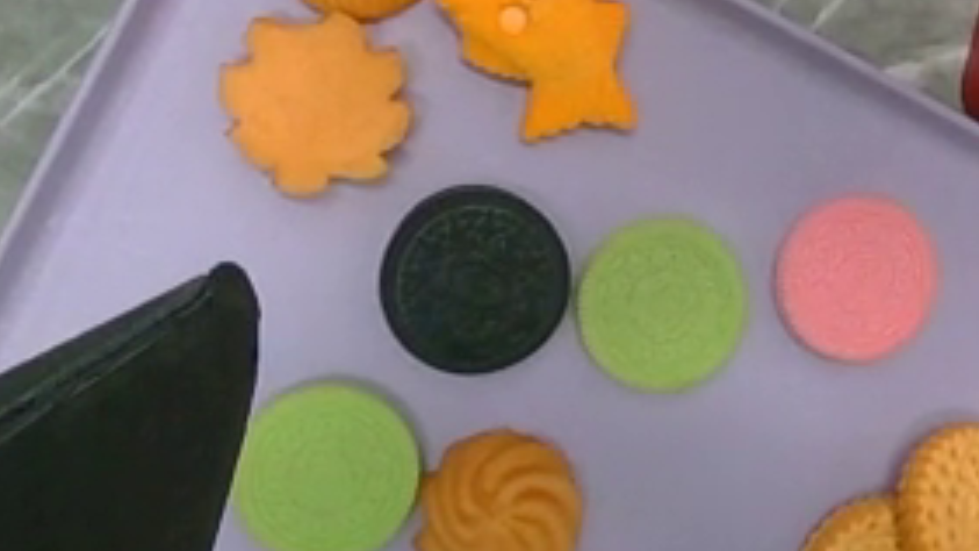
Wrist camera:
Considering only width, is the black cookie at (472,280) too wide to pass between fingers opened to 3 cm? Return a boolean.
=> True
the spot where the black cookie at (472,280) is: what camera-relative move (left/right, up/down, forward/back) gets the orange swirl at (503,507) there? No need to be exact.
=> Left: 1 cm, up: 6 cm, back: 0 cm.
